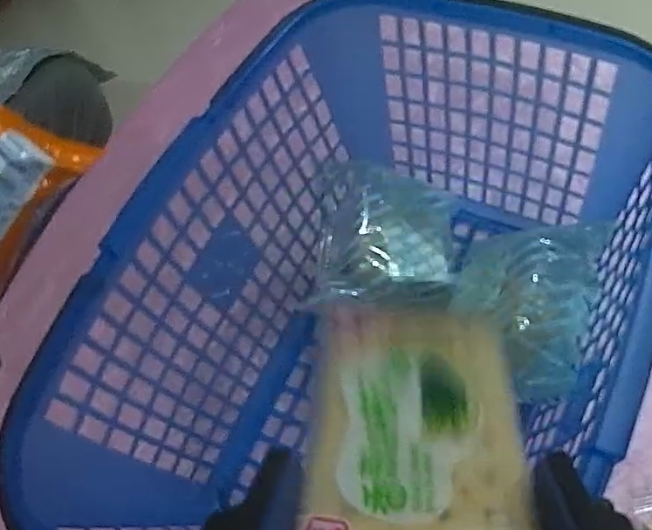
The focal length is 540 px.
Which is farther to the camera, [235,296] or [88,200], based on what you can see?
[88,200]

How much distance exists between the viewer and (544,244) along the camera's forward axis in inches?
8.21

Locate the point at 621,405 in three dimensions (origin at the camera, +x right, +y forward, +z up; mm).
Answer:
(71, 112, -34)

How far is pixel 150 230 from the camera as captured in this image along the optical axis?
19.3 cm

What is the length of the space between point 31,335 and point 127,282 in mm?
209

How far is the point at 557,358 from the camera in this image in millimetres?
189

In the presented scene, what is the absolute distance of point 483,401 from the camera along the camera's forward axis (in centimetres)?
11.2

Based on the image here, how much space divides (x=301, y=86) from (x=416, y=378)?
168mm

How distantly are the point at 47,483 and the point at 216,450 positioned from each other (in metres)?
0.111

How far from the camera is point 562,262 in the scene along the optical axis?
0.671 ft

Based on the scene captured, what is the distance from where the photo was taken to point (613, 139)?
20.5 centimetres

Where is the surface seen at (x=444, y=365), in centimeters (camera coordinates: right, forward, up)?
(2.7, 11.8, -2.3)

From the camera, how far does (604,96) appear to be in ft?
0.643

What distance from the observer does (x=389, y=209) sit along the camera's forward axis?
25.0 centimetres

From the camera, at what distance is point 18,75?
59.1 cm

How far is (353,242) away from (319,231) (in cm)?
5.2

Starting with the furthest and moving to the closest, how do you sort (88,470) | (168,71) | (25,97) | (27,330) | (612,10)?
(612,10) → (25,97) → (168,71) → (27,330) → (88,470)

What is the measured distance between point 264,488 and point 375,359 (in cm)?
4.1

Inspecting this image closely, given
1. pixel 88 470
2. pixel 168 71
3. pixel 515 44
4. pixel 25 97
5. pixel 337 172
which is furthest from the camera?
pixel 25 97

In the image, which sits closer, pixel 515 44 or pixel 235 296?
pixel 515 44

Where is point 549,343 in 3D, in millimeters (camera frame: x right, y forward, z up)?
(86, 191, -30)

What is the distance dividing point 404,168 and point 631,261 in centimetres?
17.0

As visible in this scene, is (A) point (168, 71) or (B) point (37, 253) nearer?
(B) point (37, 253)
